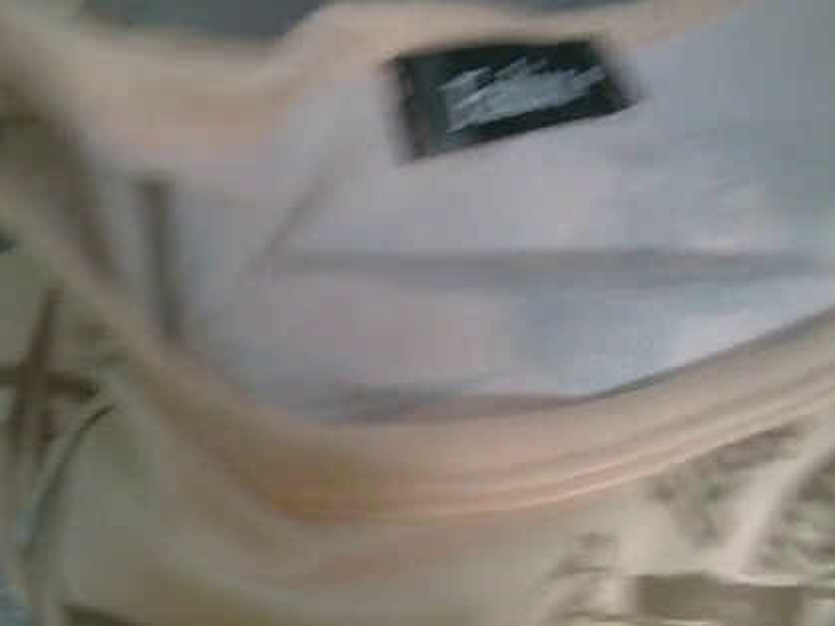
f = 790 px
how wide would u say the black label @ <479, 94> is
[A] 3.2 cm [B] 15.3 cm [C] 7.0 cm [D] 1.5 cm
[D]
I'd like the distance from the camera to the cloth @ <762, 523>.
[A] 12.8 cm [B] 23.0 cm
[A]
